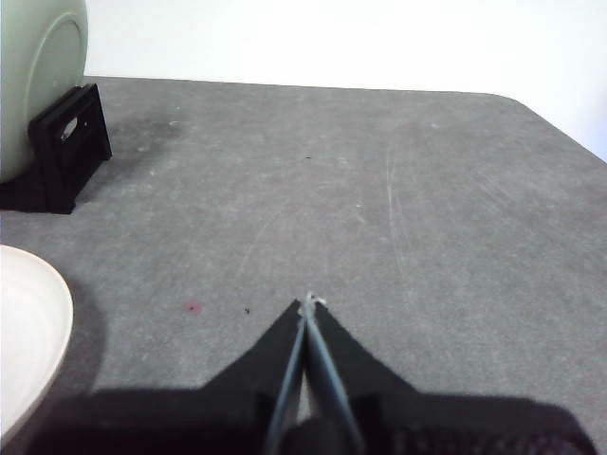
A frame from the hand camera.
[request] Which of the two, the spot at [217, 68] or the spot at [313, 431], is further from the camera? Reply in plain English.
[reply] The spot at [217, 68] lies farther out.
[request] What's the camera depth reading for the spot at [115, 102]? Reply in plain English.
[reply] I'd estimate 604 millimeters.
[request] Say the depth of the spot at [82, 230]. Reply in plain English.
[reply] 351 millimeters from the camera.
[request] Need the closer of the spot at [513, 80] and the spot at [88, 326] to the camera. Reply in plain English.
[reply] The spot at [88, 326] is nearer.
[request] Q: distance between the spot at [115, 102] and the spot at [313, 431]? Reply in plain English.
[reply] roughly 615 millimeters
